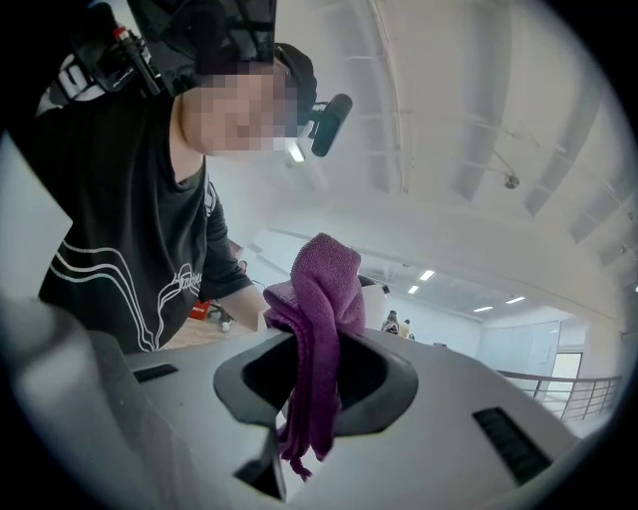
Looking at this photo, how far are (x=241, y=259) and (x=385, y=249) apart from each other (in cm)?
325.3

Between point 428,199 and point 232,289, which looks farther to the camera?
point 428,199

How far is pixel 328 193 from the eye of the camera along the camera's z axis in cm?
330.8

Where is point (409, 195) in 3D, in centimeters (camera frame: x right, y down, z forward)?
(171.8, -105.2, 252.5)

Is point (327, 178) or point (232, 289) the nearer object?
point (232, 289)

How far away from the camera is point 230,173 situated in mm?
2774

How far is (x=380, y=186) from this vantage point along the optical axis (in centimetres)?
267.2

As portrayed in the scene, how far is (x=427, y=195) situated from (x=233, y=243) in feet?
13.872

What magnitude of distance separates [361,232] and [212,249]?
258.2cm

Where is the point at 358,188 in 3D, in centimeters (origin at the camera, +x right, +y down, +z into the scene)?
(81.9, -130.5, 296.9)

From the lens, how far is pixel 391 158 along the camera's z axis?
2.061 m

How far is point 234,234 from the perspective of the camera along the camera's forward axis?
10.537ft

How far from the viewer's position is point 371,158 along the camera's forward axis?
225.4cm

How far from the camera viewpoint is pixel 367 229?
264.3cm

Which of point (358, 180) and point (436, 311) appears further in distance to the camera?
point (436, 311)

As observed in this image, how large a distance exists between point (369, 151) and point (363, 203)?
99.1 cm

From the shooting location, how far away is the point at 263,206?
3.620 meters
